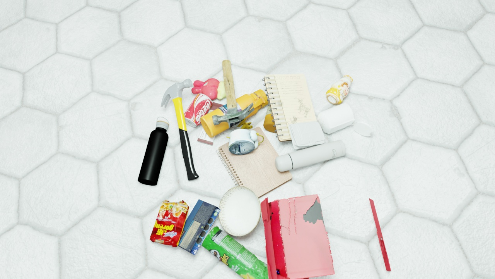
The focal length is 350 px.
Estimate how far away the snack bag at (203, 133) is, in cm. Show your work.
Opposite edges: (215, 102), (204, 143)
Real size across the view ≈ 14.5 cm
Apparent size = sqrt((215 - 204)^2 + (143 - 102)^2) = 42 px
Distance from the camera = focal length * real size / apparent size = 350 * 14.5 / 42 = 120.8 cm
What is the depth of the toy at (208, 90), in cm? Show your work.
Opposite edges: (191, 89), (224, 89)
Real size across the view ≈ 11.8 cm
Apparent size = 224 - 191 = 33 px
Distance from the camera = focal length * real size / apparent size = 350 * 11.8 / 33 = 125.2 cm
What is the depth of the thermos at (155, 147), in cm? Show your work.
Opposite edges: (164, 118), (146, 185)
Real size across the view ≈ 22.5 cm
Apparent size = sqrt((164 - 146)^2 + (185 - 118)^2) = 69 px
Distance from the camera = focal length * real size / apparent size = 350 * 22.5 / 69 = 114.1 cm
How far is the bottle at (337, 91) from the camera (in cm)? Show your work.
Opposite edges: (351, 77), (329, 102)
Real size across the view ≈ 11.4 cm
Apparent size = sqrt((351 - 329)^2 + (102 - 77)^2) = 33 px
Distance from the camera = focal length * real size / apparent size = 350 * 11.4 / 33 = 120.9 cm
